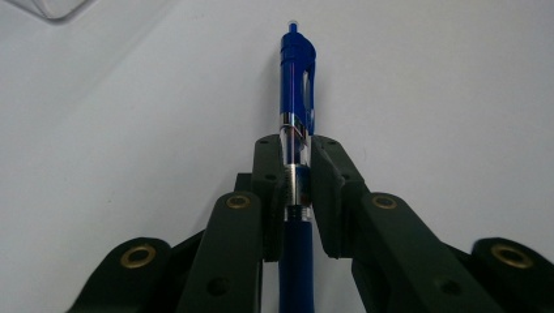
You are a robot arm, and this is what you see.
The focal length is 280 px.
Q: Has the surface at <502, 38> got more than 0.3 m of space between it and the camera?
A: No
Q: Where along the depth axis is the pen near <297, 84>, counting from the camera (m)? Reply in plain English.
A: In camera coordinates, the pen near <297, 84> has a depth of 0.109 m.
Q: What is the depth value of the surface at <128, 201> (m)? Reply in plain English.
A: The surface at <128, 201> appears at a camera distance of 0.122 m.
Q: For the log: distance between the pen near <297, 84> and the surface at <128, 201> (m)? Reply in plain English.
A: Measured point to point, the pen near <297, 84> and the surface at <128, 201> are 0.087 m apart.
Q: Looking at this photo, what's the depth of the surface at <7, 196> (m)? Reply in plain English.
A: The z-distance from the camera to the surface at <7, 196> is 0.119 m.
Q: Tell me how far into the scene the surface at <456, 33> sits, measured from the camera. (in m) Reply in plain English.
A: Relative to the camera, the surface at <456, 33> sits at a depth of 0.174 m.
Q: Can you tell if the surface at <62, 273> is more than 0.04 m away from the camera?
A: Yes
